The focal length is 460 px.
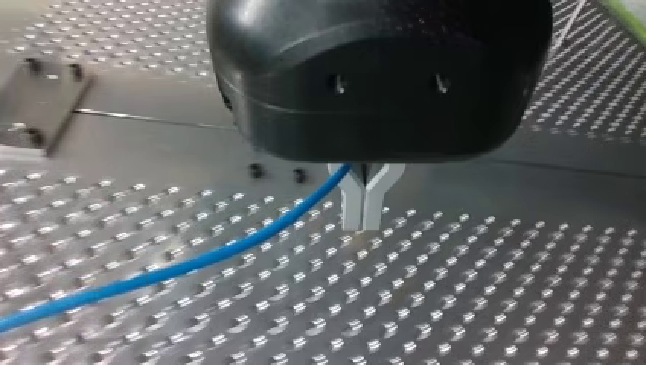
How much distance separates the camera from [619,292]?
30.8cm

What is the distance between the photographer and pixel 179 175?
0.302m

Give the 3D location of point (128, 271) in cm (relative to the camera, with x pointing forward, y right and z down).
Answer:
(24.6, -10.6, 4.0)

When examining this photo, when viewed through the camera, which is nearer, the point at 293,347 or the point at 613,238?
the point at 293,347

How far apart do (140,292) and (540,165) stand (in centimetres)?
32.6

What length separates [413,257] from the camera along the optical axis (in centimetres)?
29.2

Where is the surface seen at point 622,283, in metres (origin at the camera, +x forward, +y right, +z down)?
(0.314, 0.199, 0.059)

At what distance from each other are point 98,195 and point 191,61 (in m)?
0.170

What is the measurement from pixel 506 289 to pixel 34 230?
0.276 metres

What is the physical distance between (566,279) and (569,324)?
0.036 m

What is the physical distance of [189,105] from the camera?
0.356 meters

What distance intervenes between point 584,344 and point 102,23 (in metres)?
0.450

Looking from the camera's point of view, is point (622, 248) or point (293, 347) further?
point (622, 248)

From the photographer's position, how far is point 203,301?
242 mm

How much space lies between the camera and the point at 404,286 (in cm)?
27.6

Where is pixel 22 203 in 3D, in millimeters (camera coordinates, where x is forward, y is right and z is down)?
(263, -173, 3)

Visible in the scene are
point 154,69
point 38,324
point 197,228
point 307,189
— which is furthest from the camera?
point 154,69

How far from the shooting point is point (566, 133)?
44.1cm

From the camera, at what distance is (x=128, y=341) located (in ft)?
0.720

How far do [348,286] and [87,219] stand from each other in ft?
0.502

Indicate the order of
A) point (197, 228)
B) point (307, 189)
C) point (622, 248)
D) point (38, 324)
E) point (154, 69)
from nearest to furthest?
1. point (38, 324)
2. point (197, 228)
3. point (307, 189)
4. point (622, 248)
5. point (154, 69)

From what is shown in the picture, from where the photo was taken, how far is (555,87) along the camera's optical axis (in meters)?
0.506

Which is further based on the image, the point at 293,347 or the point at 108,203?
the point at 108,203
